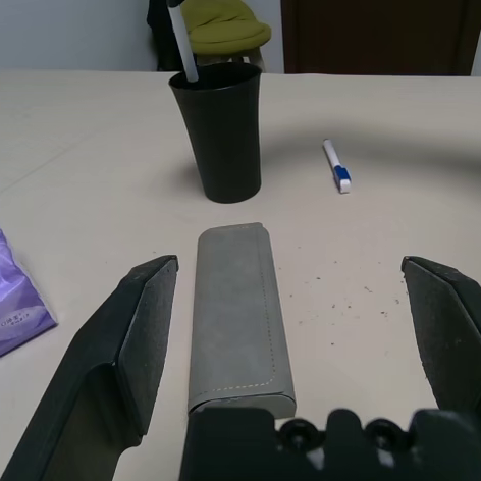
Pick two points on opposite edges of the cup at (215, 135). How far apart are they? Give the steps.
Actual size ≈ 13.0 cm
Edges: (215, 64), (215, 201)
Size in the image = 201 − 64 = 137 px
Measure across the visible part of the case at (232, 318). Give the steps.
Actual size ≈ 5.6 cm
Edges: (193, 317), (283, 321)
Size in the image = √((283 − 193)² + (321 − 317)²) = 90 px
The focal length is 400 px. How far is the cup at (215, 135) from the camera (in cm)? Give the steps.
Distance from the camera = focal length × actual size ÷ size in the image = 400 × 13.0 ÷ 137 = 38.0 cm
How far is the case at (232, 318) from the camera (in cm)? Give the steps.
Distance from the camera = focal length × actual size ÷ size in the image = 400 × 5.6 ÷ 90 = 24.9 cm
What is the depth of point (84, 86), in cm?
81.8
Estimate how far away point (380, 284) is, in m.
0.292
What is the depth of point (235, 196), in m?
0.393
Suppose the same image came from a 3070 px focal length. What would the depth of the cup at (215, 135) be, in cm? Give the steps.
Distance from the camera = focal length × actual size ÷ size in the image = 3070 × 13.0 ÷ 137 = 291.3 cm
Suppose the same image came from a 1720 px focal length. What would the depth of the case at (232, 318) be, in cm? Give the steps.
Distance from the camera = focal length × actual size ÷ size in the image = 1720 × 5.6 ÷ 90 = 107.0 cm
